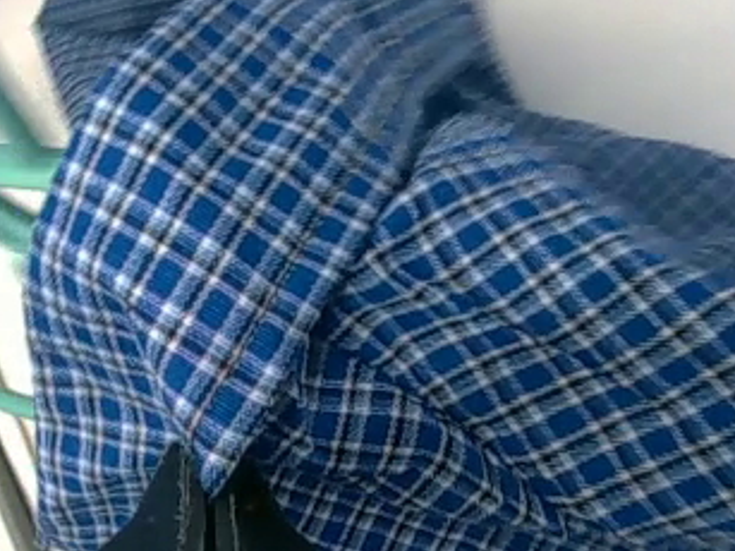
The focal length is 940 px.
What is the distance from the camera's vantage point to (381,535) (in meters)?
0.148

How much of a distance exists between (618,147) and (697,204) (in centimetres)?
3.8

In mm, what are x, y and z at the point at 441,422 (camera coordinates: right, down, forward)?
(11, 23, 150)

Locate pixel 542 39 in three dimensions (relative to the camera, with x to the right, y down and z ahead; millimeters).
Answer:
(74, -102, 431)

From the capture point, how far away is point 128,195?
13.2 cm

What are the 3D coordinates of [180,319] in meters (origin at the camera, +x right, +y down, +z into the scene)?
(-0.026, 0.006, 0.129)

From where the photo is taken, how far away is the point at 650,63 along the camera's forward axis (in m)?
0.420

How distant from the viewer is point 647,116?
16.37 inches

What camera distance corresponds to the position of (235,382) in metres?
0.128

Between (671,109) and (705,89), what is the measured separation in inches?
0.57

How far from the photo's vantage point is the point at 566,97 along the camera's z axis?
0.424 m

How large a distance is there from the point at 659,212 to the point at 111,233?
27.6cm

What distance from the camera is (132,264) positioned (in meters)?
0.131

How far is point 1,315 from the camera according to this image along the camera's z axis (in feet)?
1.520

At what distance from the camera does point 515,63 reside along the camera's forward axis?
1.414 ft

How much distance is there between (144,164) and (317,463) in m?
0.053
